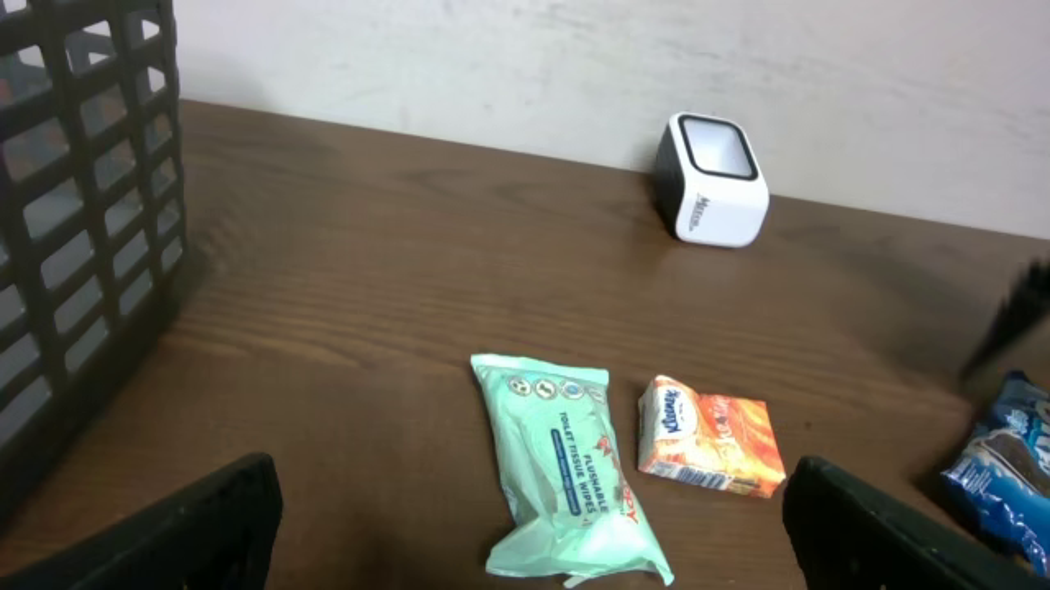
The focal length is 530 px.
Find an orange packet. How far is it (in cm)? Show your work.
Position in the image: (706, 441)
Edge pixels: (641, 420), (780, 456)
Size in pixels = sqrt((780 - 641)^2 + (456 - 420)^2) = 144 px
Physical size: about 7.6 cm
Depth = focal length * physical size / size in pixels = 530 * 7.6 / 144 = 28.0 cm
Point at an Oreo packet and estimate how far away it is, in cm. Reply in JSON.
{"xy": [996, 477], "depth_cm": 29.7}
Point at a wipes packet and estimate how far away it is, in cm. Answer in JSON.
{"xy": [581, 535], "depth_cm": 23.0}
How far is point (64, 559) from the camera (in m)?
0.062
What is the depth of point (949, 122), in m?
0.609
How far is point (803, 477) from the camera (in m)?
0.089
